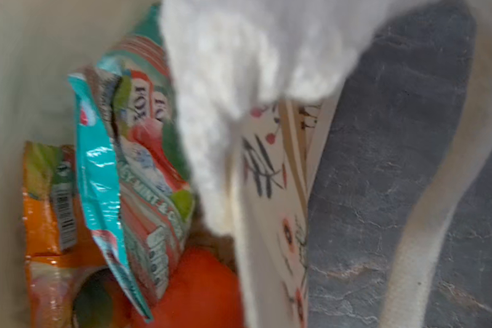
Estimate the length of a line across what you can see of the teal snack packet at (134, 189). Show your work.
Actual size ≈ 12.8 cm
Edges: (109, 51), (156, 301)
Size in pixels = sqrt((156 - 109)^2 + (301 - 51)^2) = 254 px
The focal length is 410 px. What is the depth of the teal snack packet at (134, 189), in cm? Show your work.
Depth = focal length * actual size / size in pixels = 410 * 12.8 / 254 = 20.7 cm
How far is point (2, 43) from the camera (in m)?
0.226
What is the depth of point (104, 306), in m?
0.251
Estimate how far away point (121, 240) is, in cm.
20.8
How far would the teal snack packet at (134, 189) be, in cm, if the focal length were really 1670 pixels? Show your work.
Depth = focal length * actual size / size in pixels = 1670 * 12.8 / 254 = 84.2 cm
